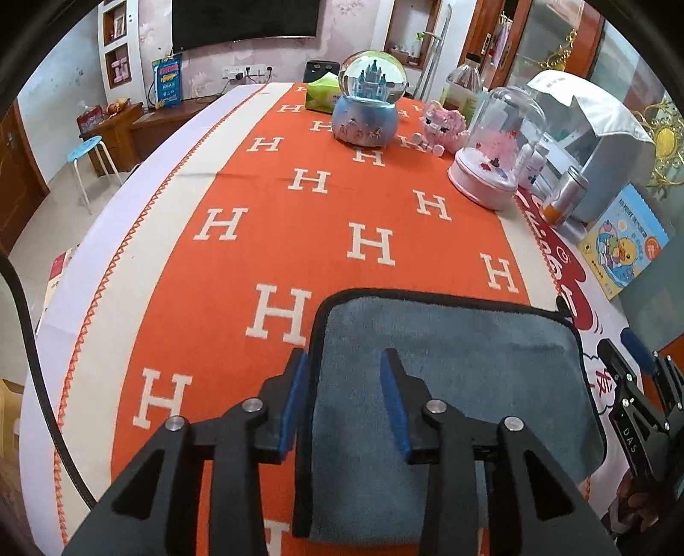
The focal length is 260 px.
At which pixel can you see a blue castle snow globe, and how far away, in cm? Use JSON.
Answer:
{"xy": [370, 103], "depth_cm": 30.0}

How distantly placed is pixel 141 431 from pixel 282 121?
1.560 ft

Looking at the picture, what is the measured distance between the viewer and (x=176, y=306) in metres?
0.186

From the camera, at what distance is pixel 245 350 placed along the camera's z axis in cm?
17.7

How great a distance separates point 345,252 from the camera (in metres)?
0.237

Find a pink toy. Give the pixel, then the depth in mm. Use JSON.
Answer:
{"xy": [444, 124], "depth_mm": 344}

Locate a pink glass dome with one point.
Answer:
(496, 150)

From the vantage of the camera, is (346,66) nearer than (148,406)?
No

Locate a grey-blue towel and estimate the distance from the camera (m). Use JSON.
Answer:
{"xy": [461, 368], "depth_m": 0.178}

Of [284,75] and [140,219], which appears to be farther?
[284,75]

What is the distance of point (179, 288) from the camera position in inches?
7.68

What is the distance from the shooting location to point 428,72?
3.939 ft

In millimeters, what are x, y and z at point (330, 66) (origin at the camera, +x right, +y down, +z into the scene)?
(-65, -1398, 1210)

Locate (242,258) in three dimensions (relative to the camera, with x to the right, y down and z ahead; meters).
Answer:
(-0.086, -0.028, 0.220)

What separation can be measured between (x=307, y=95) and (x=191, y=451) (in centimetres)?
53.9

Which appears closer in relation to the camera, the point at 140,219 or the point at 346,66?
the point at 140,219

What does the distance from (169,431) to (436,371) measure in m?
0.168

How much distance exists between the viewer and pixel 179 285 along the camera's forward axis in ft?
0.645

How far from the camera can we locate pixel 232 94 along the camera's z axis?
484mm

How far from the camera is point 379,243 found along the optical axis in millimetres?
249

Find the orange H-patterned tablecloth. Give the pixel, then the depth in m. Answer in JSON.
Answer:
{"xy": [273, 205], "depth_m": 0.260}

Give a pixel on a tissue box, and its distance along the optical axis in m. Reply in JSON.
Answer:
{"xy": [322, 92], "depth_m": 0.385}

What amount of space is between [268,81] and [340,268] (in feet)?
6.504
